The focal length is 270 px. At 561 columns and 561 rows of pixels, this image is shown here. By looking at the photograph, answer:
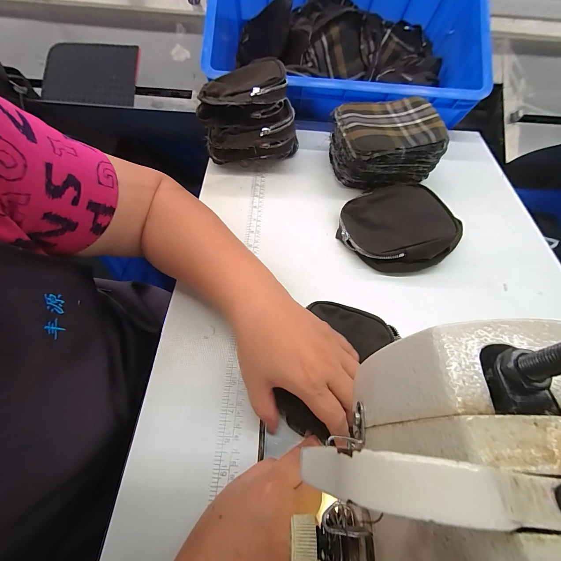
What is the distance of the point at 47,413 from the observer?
0.208m

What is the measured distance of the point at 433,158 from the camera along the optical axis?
41.2cm

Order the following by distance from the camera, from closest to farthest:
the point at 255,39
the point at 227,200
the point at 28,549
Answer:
1. the point at 28,549
2. the point at 227,200
3. the point at 255,39

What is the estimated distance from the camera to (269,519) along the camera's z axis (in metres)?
0.173

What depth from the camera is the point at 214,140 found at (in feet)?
1.366

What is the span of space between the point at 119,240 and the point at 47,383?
15.3 centimetres

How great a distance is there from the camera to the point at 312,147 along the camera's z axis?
0.512 metres

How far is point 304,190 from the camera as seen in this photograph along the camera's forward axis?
44.3cm

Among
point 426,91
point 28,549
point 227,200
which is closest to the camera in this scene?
point 28,549

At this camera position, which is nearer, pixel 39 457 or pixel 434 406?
pixel 434 406

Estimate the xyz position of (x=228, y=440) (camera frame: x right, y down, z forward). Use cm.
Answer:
(-4.9, 15.1, 25.5)

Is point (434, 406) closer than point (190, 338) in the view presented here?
Yes

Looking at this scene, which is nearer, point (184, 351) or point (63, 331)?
point (63, 331)

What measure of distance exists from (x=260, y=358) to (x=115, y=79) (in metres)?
0.810

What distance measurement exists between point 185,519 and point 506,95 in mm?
1099

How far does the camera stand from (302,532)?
0.126 m

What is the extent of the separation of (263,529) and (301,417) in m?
0.090

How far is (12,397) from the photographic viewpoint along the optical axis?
0.623ft

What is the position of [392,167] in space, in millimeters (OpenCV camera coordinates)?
(173, -173, 417)

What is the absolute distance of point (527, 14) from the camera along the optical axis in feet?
2.509

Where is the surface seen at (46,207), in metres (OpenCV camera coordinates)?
(-0.185, -0.058, 0.215)

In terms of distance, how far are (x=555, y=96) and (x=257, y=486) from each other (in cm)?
110.5

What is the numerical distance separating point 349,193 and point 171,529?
46.1cm
